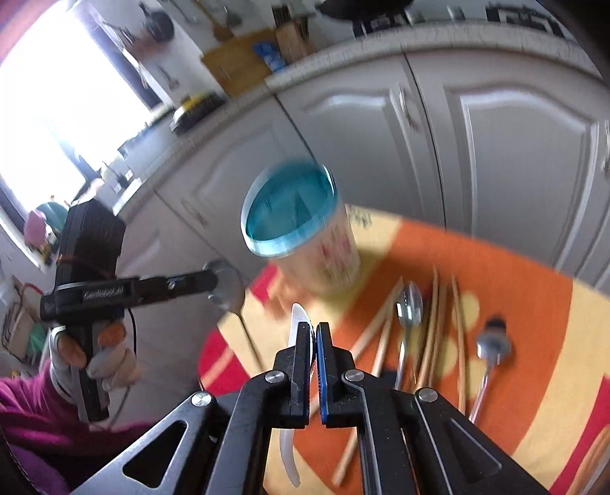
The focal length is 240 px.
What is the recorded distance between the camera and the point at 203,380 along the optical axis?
325 millimetres

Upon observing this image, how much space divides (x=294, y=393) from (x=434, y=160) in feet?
1.89

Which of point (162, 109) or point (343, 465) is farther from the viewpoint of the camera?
point (162, 109)

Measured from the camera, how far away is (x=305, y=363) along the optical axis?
8.6cm

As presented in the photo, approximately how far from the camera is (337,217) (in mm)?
233

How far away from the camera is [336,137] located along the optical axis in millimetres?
615

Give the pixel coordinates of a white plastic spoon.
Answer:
(299,318)

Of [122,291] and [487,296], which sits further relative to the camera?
[487,296]

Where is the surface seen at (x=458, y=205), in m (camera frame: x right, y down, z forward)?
(0.399, -0.172, 0.513)

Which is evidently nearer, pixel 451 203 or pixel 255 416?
pixel 255 416

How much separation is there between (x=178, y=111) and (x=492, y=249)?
112.5 cm

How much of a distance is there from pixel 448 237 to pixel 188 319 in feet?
2.41

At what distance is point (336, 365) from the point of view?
86 mm

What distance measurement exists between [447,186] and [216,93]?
955 millimetres

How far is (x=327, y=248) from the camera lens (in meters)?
0.24

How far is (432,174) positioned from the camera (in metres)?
0.49

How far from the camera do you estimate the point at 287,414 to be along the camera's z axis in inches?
2.54

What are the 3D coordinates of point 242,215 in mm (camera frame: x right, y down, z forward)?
(-82, -69, 285)
